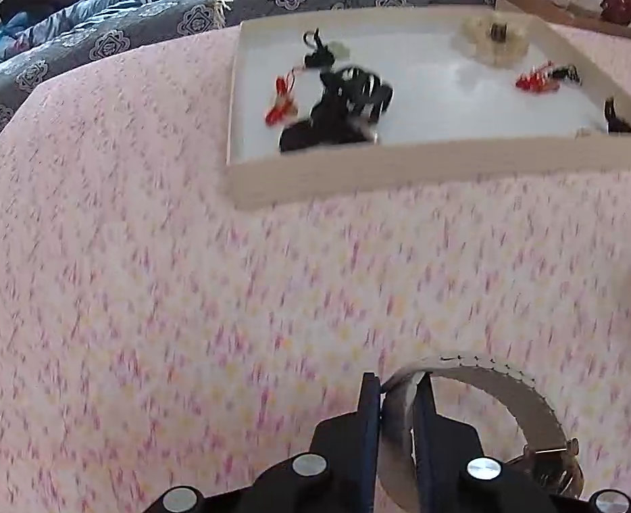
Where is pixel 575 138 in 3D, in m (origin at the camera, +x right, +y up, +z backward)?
(0.168, 0.083, -0.231)

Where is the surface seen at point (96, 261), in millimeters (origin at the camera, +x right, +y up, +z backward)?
(-139, -1, -239)

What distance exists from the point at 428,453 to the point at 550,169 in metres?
0.248

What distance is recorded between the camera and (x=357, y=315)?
201mm

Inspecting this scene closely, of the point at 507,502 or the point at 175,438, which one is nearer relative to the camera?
the point at 507,502

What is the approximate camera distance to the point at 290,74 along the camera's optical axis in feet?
1.149

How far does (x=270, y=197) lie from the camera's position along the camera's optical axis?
24.7 cm

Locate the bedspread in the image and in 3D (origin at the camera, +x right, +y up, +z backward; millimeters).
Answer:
(125,327), at (-104, -36, -209)

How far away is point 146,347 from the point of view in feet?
0.658

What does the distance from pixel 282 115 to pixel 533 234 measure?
0.197 m

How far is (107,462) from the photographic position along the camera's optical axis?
164 millimetres

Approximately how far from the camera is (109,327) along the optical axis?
0.209 m

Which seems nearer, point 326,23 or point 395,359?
point 395,359

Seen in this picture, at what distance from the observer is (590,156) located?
246 mm

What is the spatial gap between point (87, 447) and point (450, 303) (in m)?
0.199

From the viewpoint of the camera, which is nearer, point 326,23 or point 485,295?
point 485,295

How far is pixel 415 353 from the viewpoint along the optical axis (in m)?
0.185

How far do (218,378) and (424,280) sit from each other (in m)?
0.114

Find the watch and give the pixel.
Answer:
(484, 395)
